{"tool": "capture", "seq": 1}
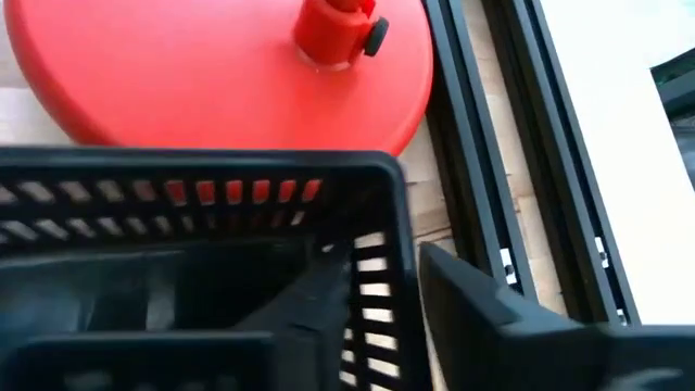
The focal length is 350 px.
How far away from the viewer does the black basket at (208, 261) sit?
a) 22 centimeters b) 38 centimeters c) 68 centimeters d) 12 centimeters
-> d
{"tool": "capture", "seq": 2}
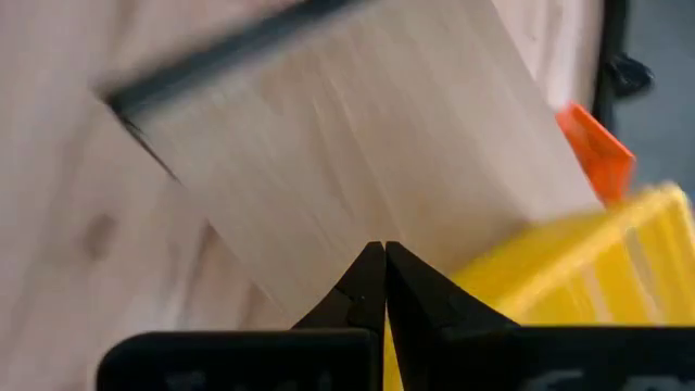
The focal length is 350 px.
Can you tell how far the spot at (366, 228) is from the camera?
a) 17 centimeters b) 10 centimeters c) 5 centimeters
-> a
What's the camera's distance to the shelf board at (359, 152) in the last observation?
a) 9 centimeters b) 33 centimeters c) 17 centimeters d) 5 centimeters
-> c
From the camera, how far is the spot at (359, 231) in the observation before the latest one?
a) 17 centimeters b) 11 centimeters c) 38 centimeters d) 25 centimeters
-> b
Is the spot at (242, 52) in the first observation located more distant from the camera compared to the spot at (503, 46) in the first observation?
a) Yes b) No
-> b
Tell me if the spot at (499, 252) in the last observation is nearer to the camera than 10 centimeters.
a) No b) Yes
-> a
